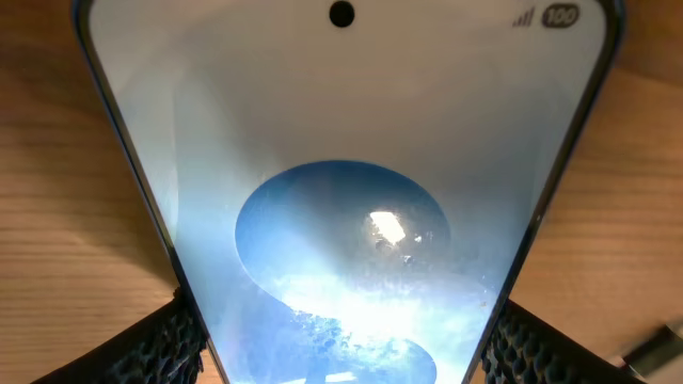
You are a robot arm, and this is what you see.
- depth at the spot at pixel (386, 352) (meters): 0.092
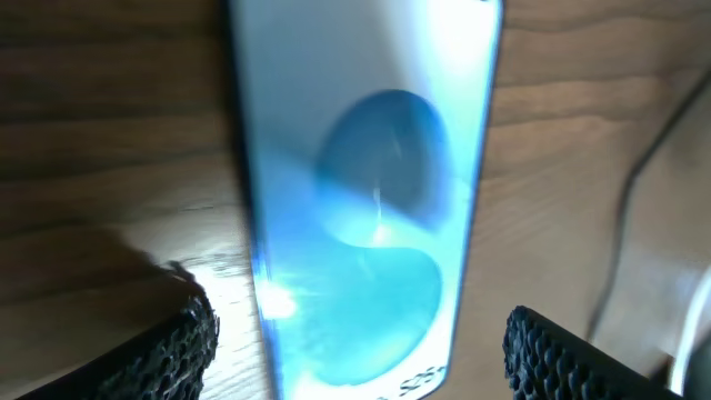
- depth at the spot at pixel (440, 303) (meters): 0.137
